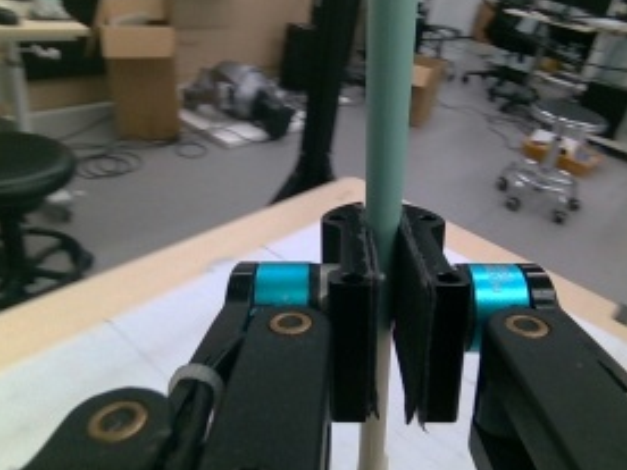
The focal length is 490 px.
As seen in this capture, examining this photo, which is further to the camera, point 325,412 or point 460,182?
point 460,182

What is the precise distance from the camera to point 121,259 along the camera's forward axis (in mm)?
1586

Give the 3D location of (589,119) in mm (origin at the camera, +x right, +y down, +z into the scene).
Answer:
(1243, -521, 2156)

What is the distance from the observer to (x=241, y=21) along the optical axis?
3.091 meters

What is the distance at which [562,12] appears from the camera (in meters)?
3.718

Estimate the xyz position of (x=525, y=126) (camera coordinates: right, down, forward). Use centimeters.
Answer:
(158.8, -81.5, 360.6)

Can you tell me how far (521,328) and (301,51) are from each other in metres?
3.424

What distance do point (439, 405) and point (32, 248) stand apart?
5.332 ft

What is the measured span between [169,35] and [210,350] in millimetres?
2259

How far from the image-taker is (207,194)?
2.029 meters

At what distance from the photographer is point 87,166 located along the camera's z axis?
82.31 inches

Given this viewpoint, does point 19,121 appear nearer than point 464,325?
No

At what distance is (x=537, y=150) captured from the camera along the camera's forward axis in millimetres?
2866

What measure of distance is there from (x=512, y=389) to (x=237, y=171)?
2236 mm

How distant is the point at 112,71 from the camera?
214.2 centimetres

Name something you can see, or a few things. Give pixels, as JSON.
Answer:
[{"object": "teal shaft", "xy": [389, 87]}]

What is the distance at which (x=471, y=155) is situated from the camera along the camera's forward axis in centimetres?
291.0

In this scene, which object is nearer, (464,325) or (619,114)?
(464,325)
